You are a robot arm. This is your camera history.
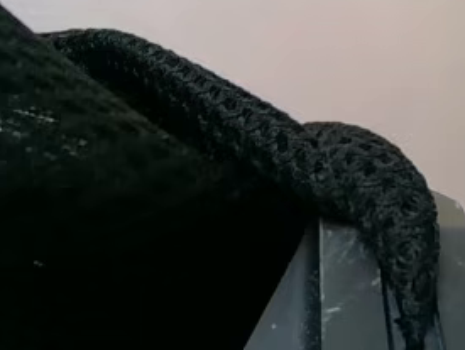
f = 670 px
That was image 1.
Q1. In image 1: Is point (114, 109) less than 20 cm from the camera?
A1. Yes.

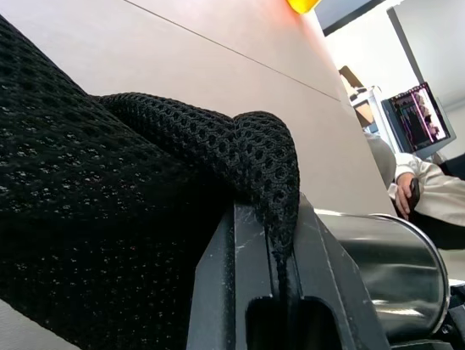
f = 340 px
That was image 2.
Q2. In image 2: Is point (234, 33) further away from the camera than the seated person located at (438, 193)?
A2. No.

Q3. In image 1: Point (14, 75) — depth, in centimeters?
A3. About 8.0 cm.

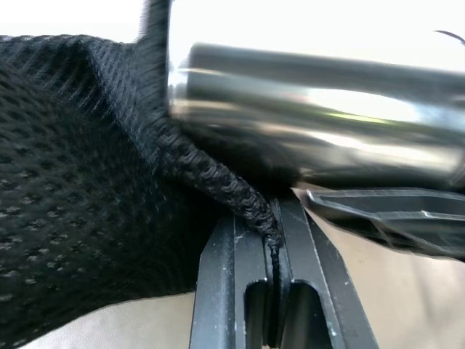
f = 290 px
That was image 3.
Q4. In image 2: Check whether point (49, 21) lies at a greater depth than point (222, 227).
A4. Yes.

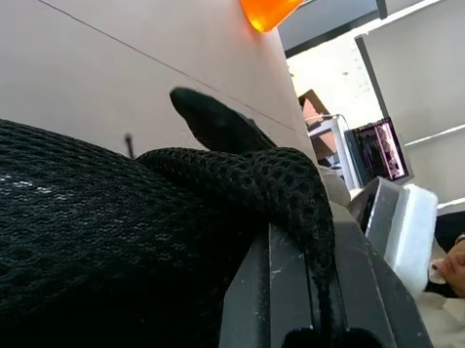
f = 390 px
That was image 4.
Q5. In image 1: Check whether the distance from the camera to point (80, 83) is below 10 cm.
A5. Yes.

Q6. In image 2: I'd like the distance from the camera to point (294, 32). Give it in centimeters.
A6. About 56.3 cm.

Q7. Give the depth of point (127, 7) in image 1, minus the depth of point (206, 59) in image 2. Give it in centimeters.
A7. -5.9 cm.

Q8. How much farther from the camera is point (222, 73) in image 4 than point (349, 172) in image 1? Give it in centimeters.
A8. 38.9 cm.

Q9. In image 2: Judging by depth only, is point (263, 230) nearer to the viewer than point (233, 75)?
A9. Yes.

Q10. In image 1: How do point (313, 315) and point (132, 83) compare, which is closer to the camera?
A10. Point (313, 315).

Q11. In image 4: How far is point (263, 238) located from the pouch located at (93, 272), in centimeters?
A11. About 3.3 cm.

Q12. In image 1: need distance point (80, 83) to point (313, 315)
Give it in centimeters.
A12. About 4.1 cm.

